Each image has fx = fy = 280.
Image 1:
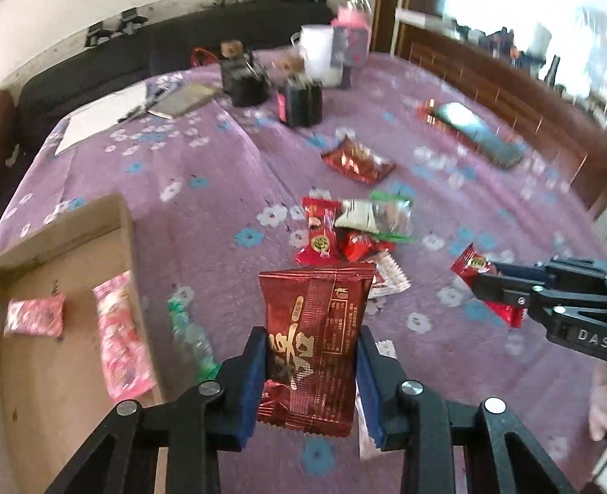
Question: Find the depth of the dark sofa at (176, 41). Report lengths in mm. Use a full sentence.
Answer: The distance between the lens and the dark sofa at (176, 41) is 1008 mm.

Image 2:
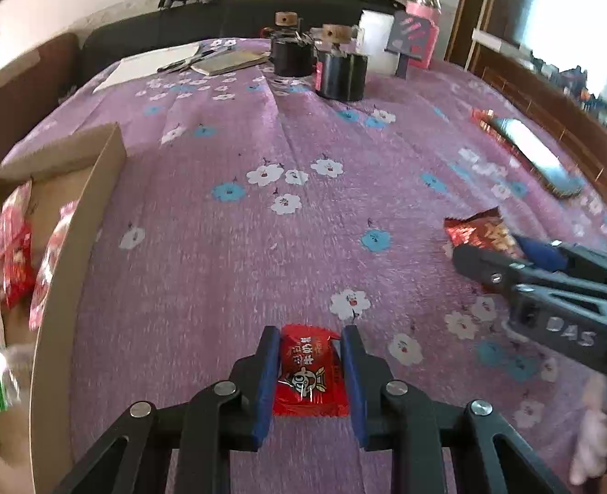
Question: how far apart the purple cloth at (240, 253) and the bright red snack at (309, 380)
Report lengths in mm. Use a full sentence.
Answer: The actual distance between the purple cloth at (240, 253) and the bright red snack at (309, 380) is close to 86 mm.

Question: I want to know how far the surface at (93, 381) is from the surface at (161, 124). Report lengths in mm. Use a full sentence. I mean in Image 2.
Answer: The distance from the surface at (93, 381) to the surface at (161, 124) is 251 mm.

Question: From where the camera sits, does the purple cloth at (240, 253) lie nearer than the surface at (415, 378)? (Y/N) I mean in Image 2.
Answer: N

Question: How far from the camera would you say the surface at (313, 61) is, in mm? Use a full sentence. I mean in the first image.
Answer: The surface at (313, 61) lies at roughly 410 mm from the camera.

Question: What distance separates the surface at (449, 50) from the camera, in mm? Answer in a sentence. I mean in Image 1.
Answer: The distance between the camera and the surface at (449, 50) comes out to 880 mm.

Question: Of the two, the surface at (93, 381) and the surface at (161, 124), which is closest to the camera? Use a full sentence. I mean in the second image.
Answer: Between the surface at (93, 381) and the surface at (161, 124), the one more in the foreground is the surface at (93, 381).

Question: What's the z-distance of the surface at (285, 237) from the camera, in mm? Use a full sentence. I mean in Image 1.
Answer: The z-distance from the camera to the surface at (285, 237) is 238 mm.

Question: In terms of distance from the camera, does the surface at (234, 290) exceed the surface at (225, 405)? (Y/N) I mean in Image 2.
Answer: Y

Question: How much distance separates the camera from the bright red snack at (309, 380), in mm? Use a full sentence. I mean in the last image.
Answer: The bright red snack at (309, 380) lies at roughly 101 mm from the camera.

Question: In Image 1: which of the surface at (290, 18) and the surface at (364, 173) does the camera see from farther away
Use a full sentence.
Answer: For the surface at (290, 18) versus the surface at (364, 173), the deeper object is the surface at (290, 18).

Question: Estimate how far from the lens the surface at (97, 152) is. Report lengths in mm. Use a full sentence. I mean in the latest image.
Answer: The camera sees the surface at (97, 152) at a depth of 201 mm.

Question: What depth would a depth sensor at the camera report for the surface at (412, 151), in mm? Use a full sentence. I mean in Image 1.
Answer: Along the camera's viewing axis, the surface at (412, 151) is 333 mm out.

